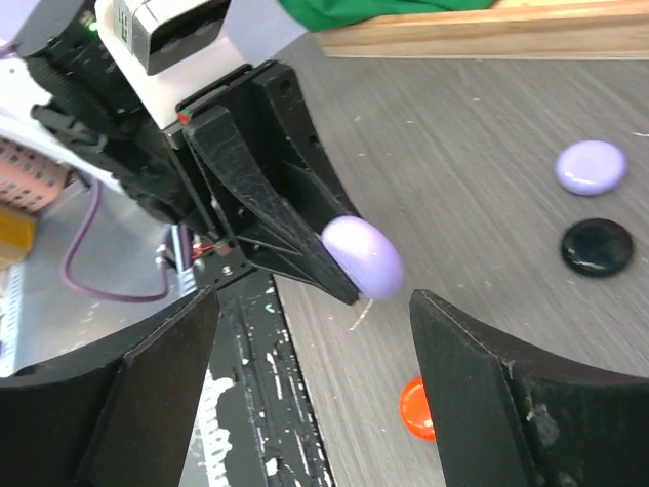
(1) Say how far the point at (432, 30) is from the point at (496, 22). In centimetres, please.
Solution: 6.9
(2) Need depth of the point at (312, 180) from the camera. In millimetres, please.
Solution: 221
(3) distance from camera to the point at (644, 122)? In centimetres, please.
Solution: 34.9
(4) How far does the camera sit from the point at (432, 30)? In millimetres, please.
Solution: 443
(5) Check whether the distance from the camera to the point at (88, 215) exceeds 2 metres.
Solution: No
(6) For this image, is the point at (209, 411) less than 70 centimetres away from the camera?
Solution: Yes
